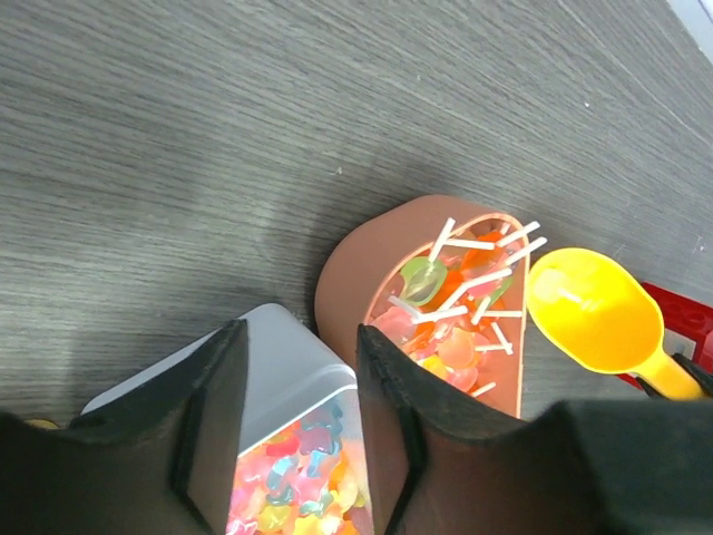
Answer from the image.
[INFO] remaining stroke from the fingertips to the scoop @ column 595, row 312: 10.5 cm
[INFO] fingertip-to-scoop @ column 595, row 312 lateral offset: 19.8 cm right
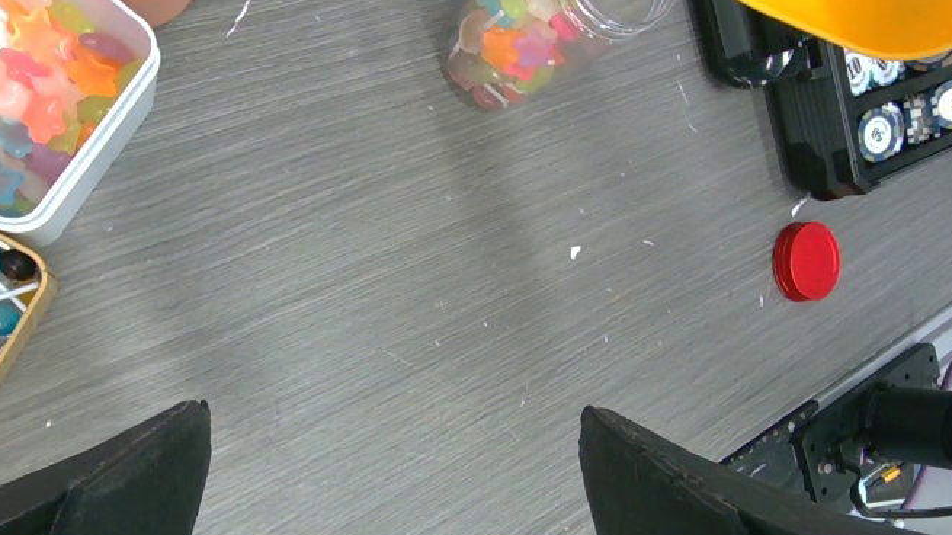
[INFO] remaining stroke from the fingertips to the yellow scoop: 15.3 cm
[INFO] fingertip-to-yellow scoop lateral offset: 18.1 cm right
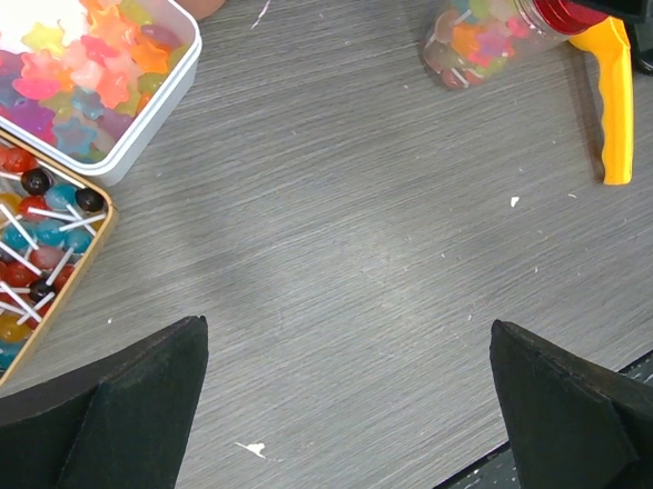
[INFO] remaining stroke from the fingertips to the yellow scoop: 30.5 cm
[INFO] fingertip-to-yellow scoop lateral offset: 20.2 cm right
